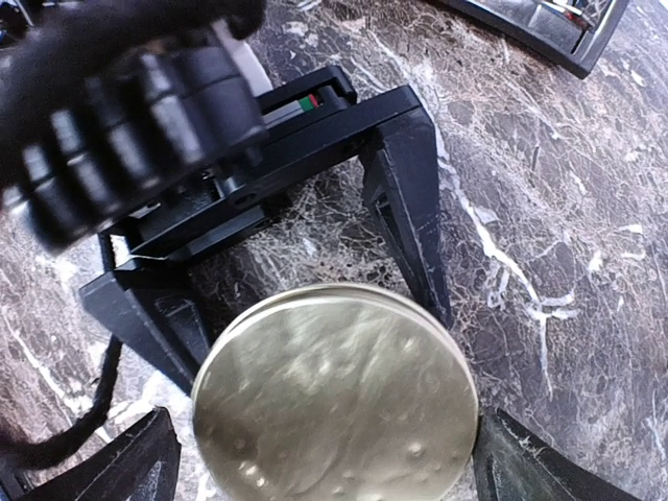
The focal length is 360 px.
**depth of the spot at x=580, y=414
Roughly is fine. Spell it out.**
fifteen centimetres

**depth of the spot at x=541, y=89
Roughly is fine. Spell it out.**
eighteen centimetres

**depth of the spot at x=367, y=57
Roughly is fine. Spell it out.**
nineteen centimetres

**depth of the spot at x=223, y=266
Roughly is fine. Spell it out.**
seventeen centimetres

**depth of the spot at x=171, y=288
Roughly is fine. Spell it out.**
fourteen centimetres

